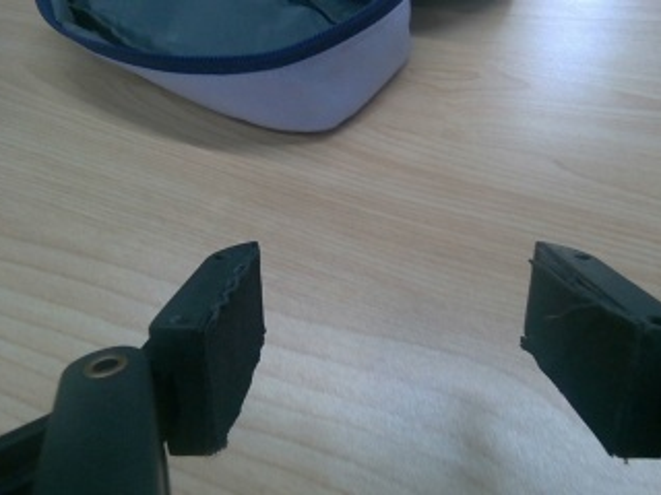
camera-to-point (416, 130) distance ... 0.206 metres
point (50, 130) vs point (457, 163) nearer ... point (457, 163)
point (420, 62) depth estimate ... 0.236 metres
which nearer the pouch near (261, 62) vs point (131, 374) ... point (131, 374)
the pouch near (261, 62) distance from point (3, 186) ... 0.135 metres
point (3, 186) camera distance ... 0.214 metres
